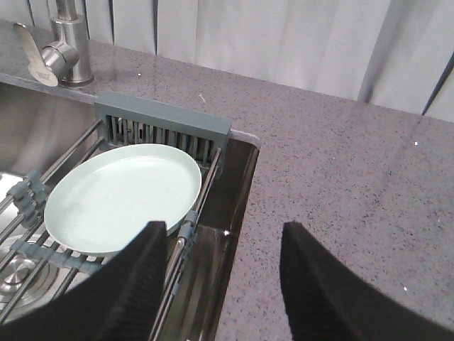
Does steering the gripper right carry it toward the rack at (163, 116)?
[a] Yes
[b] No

b

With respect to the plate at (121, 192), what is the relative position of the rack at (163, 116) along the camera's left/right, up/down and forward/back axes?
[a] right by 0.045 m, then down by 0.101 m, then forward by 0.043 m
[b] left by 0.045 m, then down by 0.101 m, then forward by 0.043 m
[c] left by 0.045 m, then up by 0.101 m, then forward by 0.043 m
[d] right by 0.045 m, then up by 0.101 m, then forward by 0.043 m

d

